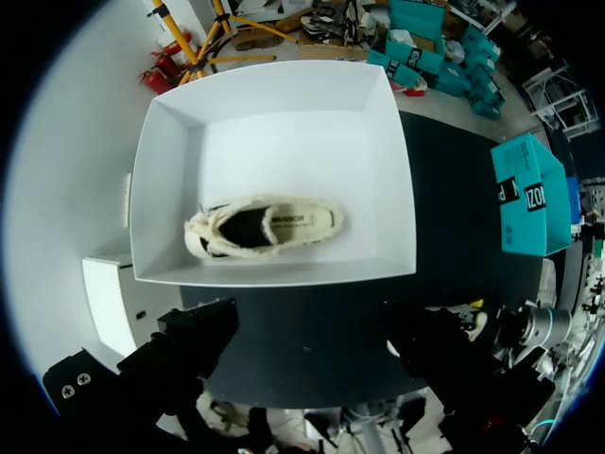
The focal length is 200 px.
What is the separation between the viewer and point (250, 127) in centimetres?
33.9

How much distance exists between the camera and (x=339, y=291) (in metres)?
0.34

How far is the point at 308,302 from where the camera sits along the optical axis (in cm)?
34.2

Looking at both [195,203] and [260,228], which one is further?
[195,203]

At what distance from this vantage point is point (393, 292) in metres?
0.34

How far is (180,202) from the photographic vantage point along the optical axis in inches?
12.79

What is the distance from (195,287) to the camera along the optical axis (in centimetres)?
34.1

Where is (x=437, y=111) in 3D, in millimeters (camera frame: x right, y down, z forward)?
(1011, -945, 1103)

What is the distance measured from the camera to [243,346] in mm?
343

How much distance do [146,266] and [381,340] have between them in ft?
1.45

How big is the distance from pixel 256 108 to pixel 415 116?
0.34 meters

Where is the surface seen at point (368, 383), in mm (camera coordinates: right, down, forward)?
(138, 345, 344)

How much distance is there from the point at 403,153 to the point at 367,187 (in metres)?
0.13

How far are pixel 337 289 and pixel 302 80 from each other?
356mm

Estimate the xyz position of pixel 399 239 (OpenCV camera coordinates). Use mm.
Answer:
(119, 10, 241)

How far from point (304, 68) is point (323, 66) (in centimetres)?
2.7

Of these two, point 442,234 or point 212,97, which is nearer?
point 212,97

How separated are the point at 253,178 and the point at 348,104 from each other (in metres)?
0.23

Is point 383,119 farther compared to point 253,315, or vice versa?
point 253,315

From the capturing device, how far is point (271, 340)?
13.49 inches

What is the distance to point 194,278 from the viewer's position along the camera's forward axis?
9.01 inches
